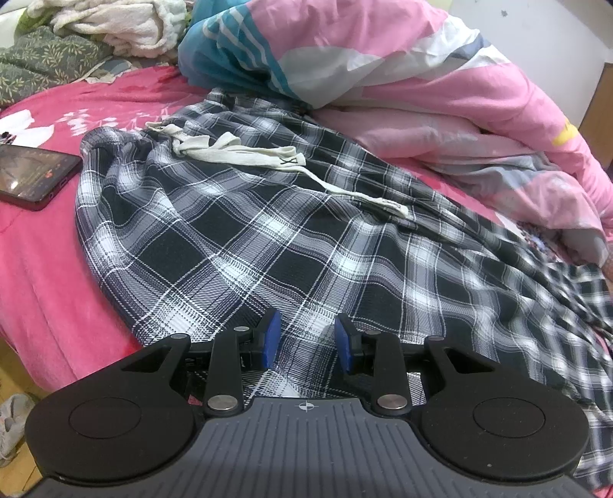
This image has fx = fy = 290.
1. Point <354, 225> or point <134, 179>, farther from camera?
Point <354, 225>
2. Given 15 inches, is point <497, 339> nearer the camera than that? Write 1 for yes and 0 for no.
1
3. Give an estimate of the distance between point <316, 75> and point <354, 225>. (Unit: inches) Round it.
About 11 inches
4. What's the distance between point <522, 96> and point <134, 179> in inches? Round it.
About 23 inches
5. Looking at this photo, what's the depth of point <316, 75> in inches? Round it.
About 14 inches
